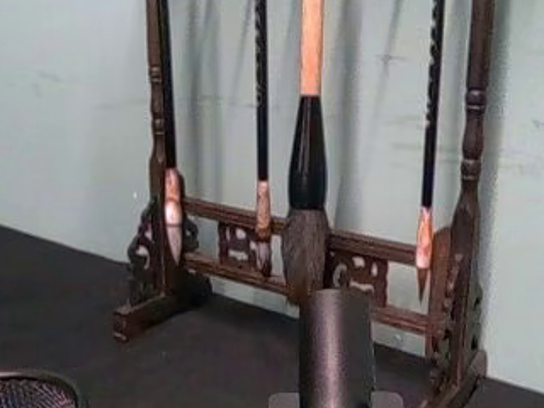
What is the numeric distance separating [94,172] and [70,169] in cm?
3.8

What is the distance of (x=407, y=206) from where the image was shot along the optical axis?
1.558ft

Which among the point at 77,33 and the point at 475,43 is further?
the point at 77,33

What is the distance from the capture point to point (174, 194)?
0.51 m

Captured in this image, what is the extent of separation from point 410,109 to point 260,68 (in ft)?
0.35

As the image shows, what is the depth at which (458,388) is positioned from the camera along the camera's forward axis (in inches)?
16.26

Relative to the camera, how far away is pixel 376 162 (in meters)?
0.48

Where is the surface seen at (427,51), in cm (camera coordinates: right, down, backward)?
(10.3, -10.1, -43.9)

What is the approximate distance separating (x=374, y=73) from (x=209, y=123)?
16.6 cm

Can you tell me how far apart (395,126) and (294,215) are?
10.1cm

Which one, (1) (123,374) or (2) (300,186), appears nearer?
(2) (300,186)

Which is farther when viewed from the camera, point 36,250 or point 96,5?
point 36,250

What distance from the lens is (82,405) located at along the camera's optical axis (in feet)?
0.89

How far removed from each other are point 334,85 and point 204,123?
0.448ft

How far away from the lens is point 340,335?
16.0 centimetres

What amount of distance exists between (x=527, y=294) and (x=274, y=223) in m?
0.18

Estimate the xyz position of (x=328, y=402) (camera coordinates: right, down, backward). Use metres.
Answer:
(0.013, 0.045, -0.152)

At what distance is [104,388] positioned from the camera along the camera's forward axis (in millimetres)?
462

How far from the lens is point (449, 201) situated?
17.69 inches

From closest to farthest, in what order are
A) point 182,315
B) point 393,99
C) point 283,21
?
point 393,99 < point 283,21 < point 182,315

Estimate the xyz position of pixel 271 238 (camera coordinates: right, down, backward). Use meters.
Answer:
(0.000, 0.025, -0.477)

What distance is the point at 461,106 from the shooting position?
0.43 metres

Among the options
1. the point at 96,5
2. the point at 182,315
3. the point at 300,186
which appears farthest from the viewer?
the point at 96,5
